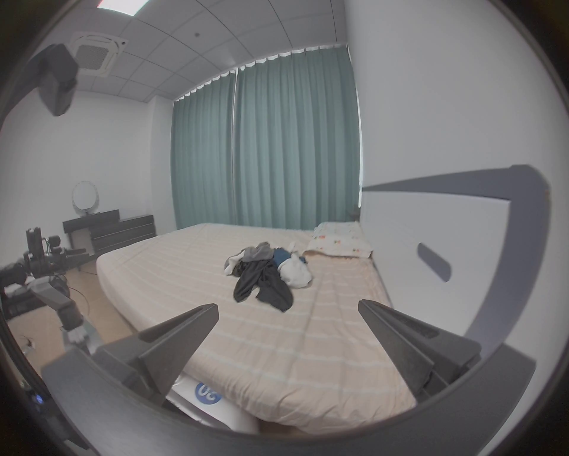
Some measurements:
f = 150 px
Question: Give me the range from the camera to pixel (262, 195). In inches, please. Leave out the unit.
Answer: 81.2

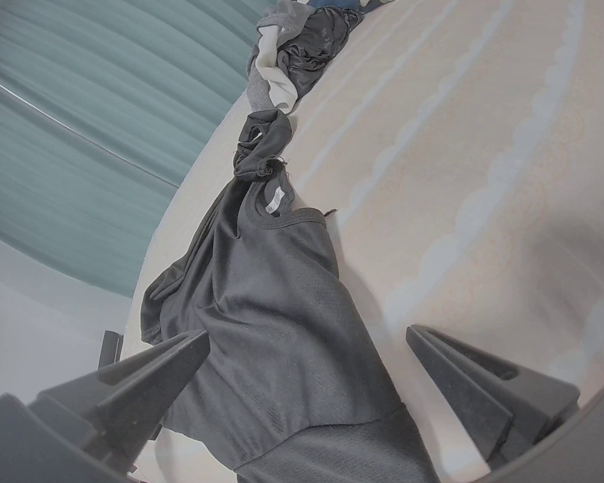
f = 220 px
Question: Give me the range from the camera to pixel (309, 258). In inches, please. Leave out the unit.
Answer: 5.7

